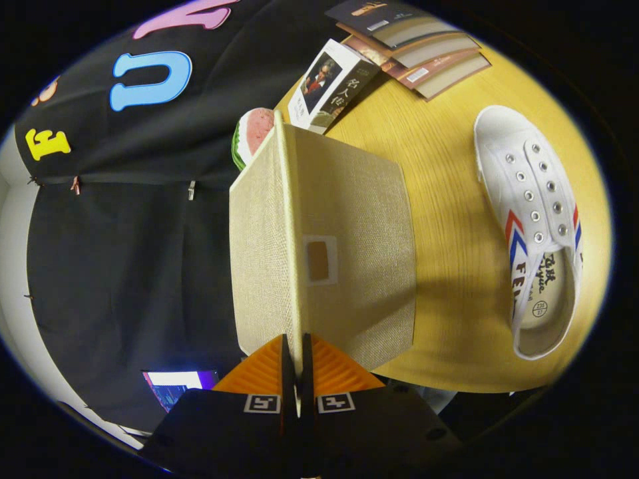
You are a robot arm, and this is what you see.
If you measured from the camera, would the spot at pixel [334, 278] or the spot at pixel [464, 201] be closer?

It looks like the spot at pixel [334, 278] is nearer.

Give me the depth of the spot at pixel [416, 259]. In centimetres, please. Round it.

Roughly 26 cm.

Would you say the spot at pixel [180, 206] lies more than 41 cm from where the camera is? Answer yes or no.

Yes.

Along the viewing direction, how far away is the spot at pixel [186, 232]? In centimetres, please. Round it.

Around 92 cm.

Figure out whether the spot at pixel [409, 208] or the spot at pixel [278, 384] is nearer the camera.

It looks like the spot at pixel [278, 384] is nearer.

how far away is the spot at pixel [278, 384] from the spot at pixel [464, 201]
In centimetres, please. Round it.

It comes to 25 cm.

